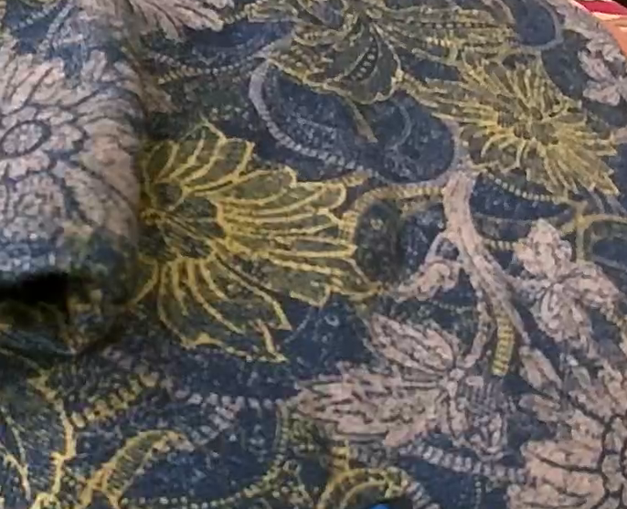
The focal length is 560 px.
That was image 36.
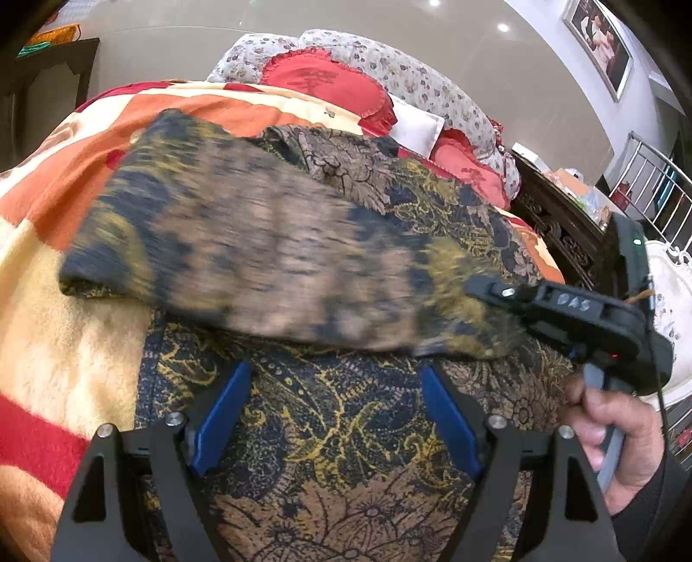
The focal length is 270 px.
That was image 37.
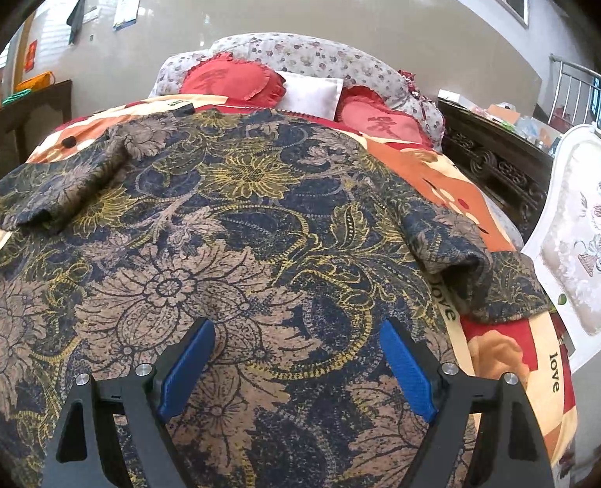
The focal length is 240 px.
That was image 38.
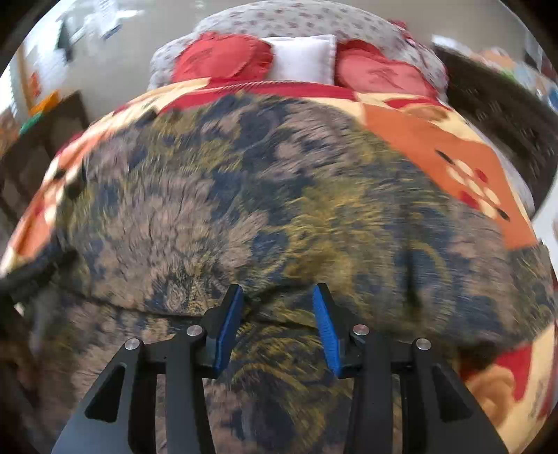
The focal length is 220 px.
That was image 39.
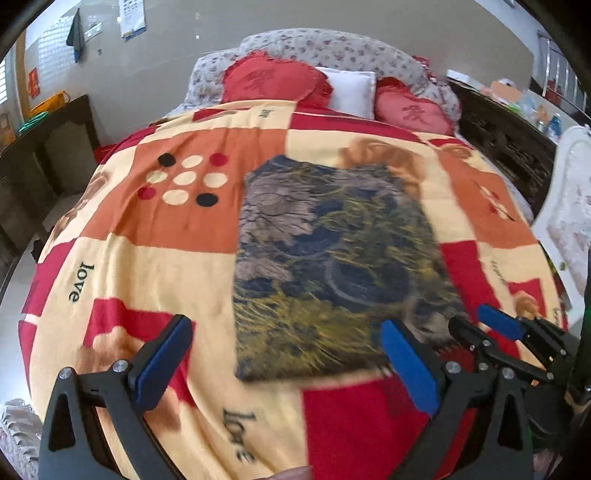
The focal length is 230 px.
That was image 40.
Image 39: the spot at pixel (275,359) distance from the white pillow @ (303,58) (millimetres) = 775
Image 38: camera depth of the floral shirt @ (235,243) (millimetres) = 167
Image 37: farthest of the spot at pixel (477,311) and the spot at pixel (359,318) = spot at pixel (477,311)
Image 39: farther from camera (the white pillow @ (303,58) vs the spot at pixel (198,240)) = white pillow @ (303,58)
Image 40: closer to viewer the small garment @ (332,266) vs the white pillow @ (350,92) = small garment
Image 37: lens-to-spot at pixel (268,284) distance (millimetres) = 115
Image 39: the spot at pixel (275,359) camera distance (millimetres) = 110
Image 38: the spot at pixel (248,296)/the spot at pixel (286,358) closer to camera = spot at pixel (286,358)
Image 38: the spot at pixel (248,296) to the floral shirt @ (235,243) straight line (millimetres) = 46
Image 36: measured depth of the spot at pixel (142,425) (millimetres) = 103
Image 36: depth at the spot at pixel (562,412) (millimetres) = 135
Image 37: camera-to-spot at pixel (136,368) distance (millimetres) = 85
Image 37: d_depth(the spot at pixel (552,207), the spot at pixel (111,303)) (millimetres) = 818
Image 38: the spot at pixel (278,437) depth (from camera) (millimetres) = 80
